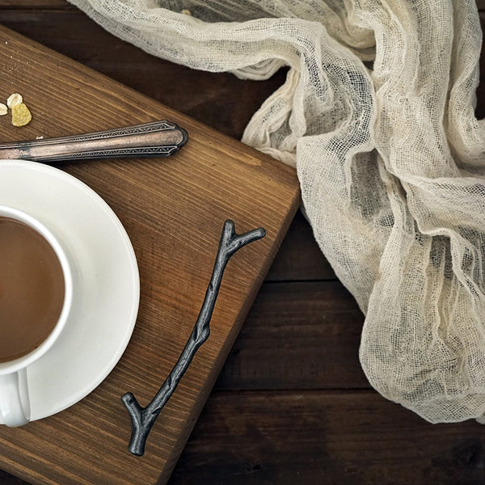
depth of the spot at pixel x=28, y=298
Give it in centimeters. 56.8 centimeters
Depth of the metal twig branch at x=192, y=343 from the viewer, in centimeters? 54.3 centimeters
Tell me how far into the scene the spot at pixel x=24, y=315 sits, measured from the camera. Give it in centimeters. 56.9 centimeters
